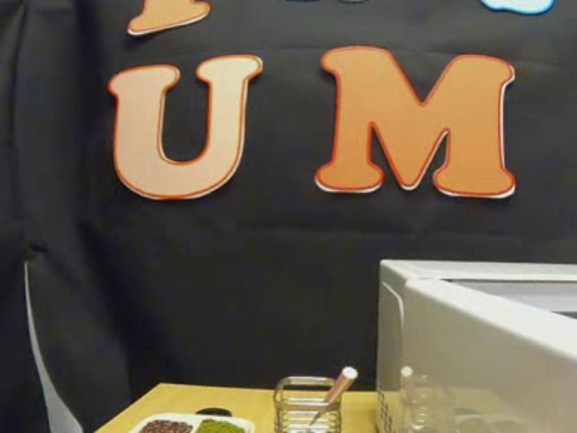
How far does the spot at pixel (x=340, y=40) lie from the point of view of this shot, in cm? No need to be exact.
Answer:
84 centimeters
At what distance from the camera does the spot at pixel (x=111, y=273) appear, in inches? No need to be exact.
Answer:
36 inches
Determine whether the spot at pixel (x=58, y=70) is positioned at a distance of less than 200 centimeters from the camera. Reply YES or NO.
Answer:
YES
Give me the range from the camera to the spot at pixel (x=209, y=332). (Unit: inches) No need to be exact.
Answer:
33 inches
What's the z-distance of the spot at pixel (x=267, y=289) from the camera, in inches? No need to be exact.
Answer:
33 inches
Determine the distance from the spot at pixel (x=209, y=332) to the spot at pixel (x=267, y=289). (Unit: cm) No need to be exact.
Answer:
15 centimeters
